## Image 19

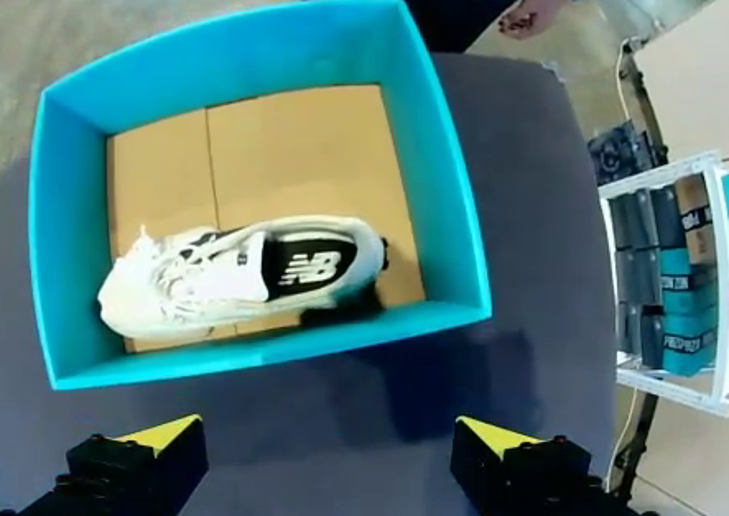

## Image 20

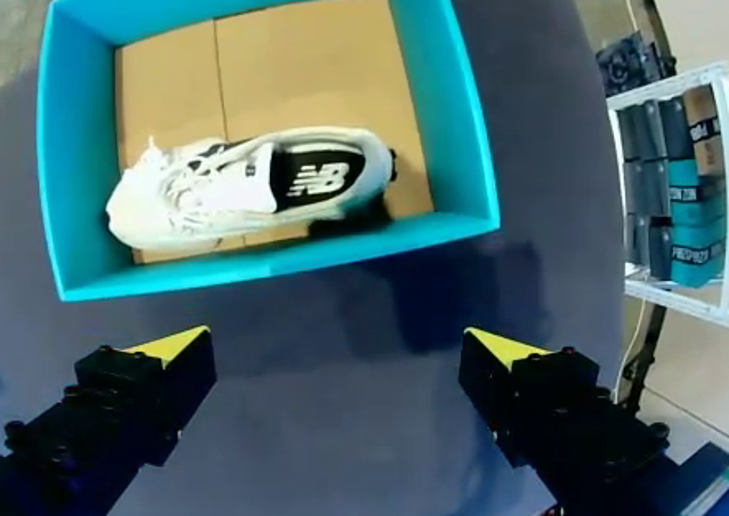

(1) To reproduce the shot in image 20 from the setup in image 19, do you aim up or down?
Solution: Down
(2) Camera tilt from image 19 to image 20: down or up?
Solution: Down
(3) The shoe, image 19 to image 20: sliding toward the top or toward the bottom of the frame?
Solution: Toward the top
